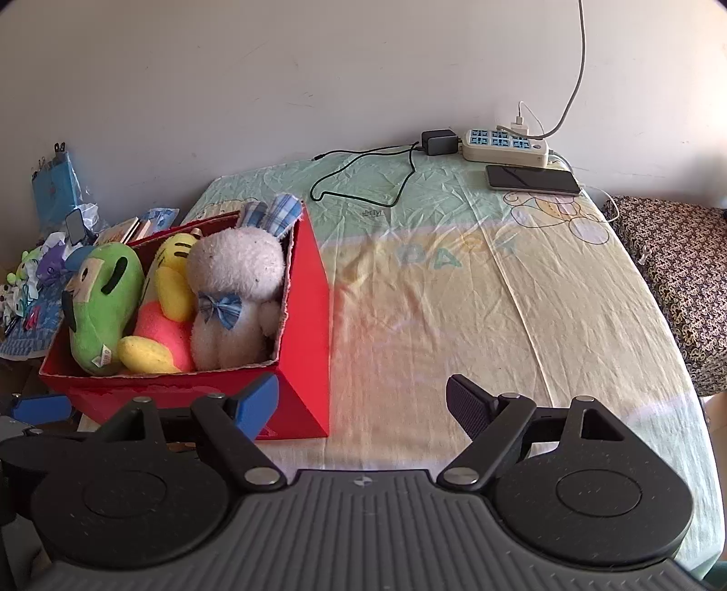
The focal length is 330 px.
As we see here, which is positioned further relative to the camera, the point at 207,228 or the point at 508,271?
the point at 508,271

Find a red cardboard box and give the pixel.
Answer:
(304, 291)

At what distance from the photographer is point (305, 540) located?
40 mm

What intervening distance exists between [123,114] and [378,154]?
2.056ft

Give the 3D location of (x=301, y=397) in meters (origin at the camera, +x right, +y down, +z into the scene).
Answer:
(-0.044, 0.073, 0.230)

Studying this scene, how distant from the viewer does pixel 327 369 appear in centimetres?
33.0

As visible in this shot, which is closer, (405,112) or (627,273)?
(627,273)

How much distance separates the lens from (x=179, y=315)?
253 mm

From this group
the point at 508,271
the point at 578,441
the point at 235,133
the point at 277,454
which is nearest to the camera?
the point at 578,441

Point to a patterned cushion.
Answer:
(682, 282)

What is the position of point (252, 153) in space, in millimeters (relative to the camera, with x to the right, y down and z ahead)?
(-250, -313, 679)

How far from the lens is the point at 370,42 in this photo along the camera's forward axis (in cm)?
50.3

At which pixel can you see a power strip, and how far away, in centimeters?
(505, 145), 54.3 centimeters

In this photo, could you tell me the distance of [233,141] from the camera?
2.149 ft

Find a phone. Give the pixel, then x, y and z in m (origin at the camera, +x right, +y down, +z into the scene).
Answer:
[531, 180], at (0.282, -0.193, 0.499)

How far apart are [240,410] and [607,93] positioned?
85.4 cm

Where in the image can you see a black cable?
[365, 200]

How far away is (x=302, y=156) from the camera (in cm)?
68.6

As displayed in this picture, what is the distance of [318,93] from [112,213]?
69.8 cm

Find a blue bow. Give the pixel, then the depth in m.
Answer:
(228, 311), 0.232 m

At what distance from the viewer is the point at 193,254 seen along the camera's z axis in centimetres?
22.9

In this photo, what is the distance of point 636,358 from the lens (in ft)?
0.892

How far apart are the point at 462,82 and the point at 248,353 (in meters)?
0.623
